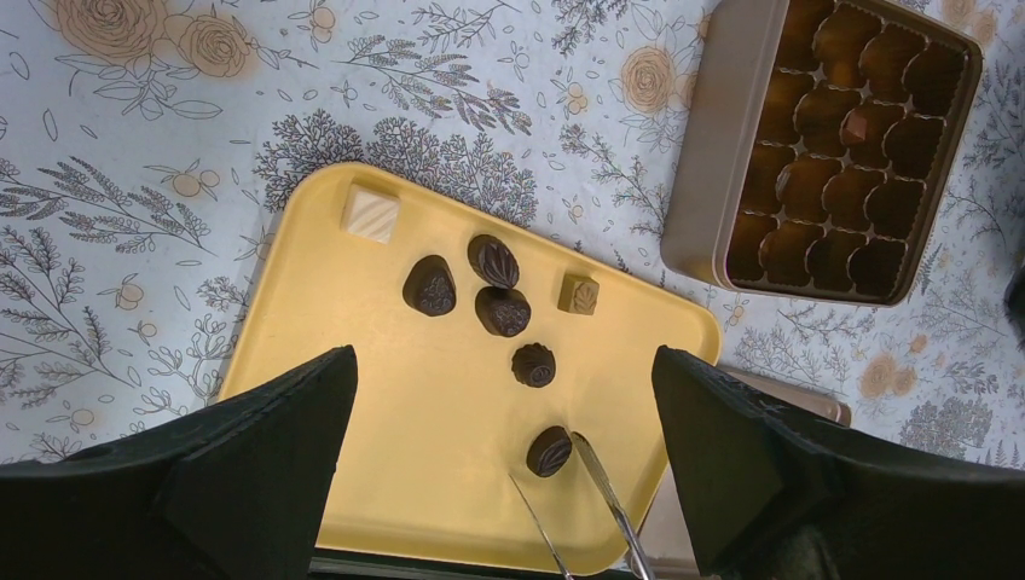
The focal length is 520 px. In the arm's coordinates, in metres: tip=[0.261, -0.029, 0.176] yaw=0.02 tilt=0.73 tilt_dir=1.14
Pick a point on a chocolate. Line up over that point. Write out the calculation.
Chocolate: at (428, 290)
Where the gripper would land: (407, 267)
Offset right in the image: about 0.010 m
Offset up in the image: about -0.012 m
Image right, in the arm's axes = (cos(yaw), sin(yaw)) = (cos(0.02), sin(0.02)) = (1.000, 0.020)
Image up, in the arm's axes = (-sin(yaw), cos(yaw)) = (-0.020, 1.000)
Move = offset right * image right + offset up * image up = 0.010 * (1.000, 0.020) + (-0.012) * (-0.020, 1.000) = (0.010, -0.012) m
Target = tip + move = (0.261, -0.029) + (0.010, -0.012) = (0.271, -0.041) m
Length of the move = sqrt(0.010^2 + (-0.012)^2) = 0.016 m
Lined up before the move (within 0.02 m)? 0.016 < 0.02, so yes
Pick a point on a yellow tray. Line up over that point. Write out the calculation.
Yellow tray: at (446, 423)
Where the gripper would land: (407, 267)
Offset right in the image: about 0.022 m
Offset up in the image: about -0.103 m
Image right, in the arm's axes = (cos(yaw), sin(yaw)) = (cos(0.02), sin(0.02)) = (1.000, 0.020)
Image up, in the arm's axes = (-sin(yaw), cos(yaw)) = (-0.020, 1.000)
Move = offset right * image right + offset up * image up = 0.022 * (1.000, 0.020) + (-0.103) * (-0.020, 1.000) = (0.024, -0.103) m
Target = tip + move = (0.261, -0.029) + (0.024, -0.103) = (0.285, -0.132) m
Length of the move = sqrt(0.024^2 + (-0.103)^2) = 0.106 m
Lined up before the move (within 0.02 m)? 0.106 >= 0.02, so no
